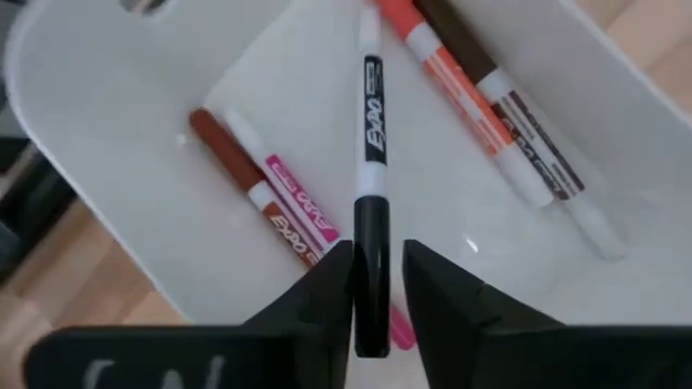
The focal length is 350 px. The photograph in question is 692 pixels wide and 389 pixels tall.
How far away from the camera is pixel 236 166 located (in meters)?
0.155

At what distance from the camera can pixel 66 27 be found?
103 millimetres

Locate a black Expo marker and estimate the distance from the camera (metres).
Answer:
(372, 205), 0.096 metres

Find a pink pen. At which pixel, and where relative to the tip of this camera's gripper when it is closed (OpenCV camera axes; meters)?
(292, 200), offset (-0.035, -0.018, 0.044)

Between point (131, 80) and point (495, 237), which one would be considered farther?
point (495, 237)

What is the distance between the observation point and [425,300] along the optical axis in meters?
0.084

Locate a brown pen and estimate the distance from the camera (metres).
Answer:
(519, 108), 0.144 metres

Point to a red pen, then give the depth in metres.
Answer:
[243,177], 0.155 metres

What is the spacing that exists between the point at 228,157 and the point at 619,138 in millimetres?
154

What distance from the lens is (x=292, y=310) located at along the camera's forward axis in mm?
63

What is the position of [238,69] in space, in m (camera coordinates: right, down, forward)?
(-0.051, -0.060, 0.162)

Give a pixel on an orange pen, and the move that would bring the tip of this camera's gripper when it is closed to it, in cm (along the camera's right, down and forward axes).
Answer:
(460, 97), offset (3.6, -6.1, 3.6)

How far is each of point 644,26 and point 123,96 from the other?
8.02 inches

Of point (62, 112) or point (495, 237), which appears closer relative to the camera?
point (62, 112)

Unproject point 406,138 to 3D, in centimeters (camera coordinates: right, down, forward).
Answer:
(2.5, -2.6, 15.5)

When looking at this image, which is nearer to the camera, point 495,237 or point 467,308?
point 467,308

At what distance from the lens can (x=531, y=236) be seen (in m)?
0.150

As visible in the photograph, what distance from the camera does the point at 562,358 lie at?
4.0 centimetres

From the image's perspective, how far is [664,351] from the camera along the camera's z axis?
1.42 inches

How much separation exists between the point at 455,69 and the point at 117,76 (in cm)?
12.7

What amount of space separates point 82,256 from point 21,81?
12.9cm

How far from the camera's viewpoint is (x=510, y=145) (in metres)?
0.143
